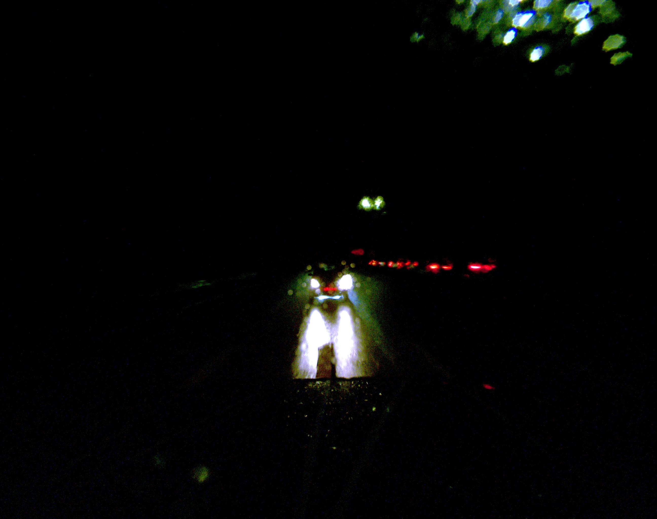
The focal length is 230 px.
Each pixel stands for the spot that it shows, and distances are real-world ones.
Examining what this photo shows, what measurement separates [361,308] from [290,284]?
953cm

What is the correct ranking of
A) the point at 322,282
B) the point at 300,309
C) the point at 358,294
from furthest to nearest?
1. the point at 358,294
2. the point at 322,282
3. the point at 300,309

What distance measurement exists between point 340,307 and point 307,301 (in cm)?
151

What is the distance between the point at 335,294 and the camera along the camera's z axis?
354 inches

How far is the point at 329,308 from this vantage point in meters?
9.07

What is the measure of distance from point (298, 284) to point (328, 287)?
7781mm

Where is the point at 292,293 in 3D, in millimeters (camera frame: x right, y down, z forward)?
(-1940, 1639, 12148)

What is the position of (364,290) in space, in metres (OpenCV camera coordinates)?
(1.84, 1.51, 12.32)

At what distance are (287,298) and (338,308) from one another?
11.8 feet

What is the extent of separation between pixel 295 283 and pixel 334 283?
834 cm

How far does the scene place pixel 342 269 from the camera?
441 inches

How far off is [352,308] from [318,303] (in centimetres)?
144

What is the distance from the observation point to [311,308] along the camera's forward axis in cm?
808

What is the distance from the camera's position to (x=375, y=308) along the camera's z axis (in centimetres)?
780

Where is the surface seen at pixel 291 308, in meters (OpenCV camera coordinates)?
(-1.36, 1.66, 8.27)

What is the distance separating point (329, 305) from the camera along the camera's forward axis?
9.13 m

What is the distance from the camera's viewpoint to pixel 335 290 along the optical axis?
8850 millimetres

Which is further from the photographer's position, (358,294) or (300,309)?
(358,294)

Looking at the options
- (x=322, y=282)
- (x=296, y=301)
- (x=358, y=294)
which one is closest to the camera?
(x=322, y=282)

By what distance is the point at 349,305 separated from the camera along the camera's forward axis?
8.45 m

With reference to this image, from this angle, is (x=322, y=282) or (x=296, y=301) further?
(x=296, y=301)

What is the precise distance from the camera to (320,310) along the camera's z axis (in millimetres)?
8767
